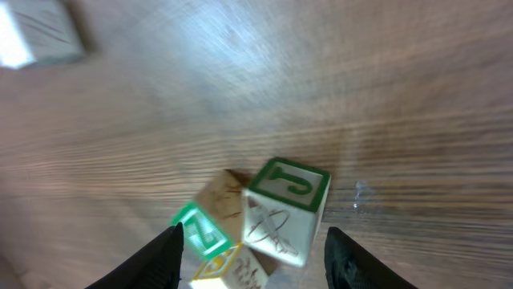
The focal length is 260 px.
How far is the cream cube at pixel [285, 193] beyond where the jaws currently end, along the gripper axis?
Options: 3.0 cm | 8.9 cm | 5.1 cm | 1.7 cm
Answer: 1.7 cm
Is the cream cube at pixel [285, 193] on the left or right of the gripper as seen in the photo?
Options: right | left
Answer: right
